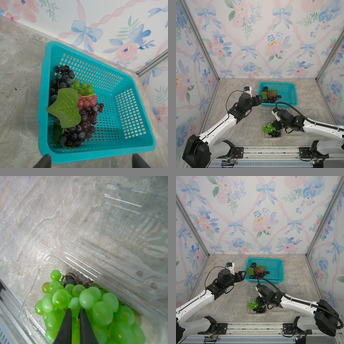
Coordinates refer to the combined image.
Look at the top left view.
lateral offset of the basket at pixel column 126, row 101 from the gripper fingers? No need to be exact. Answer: Best guess: 13 cm to the right.
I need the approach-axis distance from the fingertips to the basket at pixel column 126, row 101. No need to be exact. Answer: 33 cm in the pointing direction.
